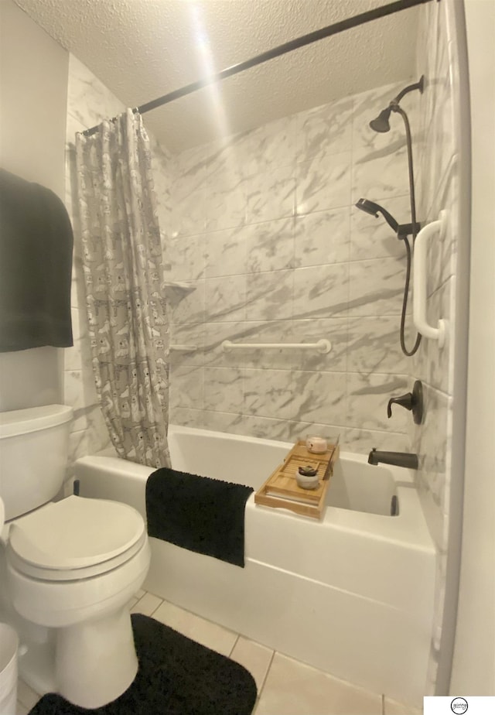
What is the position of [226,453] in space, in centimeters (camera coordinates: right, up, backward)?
(-13, -57, -172)

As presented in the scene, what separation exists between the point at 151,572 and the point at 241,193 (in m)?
2.04

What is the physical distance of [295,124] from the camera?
1662 millimetres

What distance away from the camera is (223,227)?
1847mm

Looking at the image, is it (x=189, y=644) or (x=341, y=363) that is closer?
(x=189, y=644)

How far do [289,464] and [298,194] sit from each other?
1451 millimetres

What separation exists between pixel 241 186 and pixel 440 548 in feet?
6.41

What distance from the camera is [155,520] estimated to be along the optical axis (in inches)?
45.6

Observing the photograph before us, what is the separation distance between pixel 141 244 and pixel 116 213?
0.26 m

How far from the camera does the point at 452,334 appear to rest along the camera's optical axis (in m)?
0.69

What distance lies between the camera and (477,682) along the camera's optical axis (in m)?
0.58

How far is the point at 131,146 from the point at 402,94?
111 cm

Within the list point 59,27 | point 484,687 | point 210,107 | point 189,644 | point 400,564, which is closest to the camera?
point 484,687

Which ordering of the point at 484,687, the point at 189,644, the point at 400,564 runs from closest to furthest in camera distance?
the point at 484,687 → the point at 400,564 → the point at 189,644

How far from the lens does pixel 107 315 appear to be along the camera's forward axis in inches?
53.2

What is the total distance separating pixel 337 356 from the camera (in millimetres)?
1578

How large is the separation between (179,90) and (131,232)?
655 mm

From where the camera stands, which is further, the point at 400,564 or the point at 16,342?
the point at 16,342

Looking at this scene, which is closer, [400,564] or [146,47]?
[400,564]

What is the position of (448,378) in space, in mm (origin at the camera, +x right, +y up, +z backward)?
(490, -52, -704)

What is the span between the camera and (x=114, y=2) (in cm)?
115

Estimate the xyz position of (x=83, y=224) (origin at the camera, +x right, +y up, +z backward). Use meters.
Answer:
(-0.77, 0.62, -1.35)

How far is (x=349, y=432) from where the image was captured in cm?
156
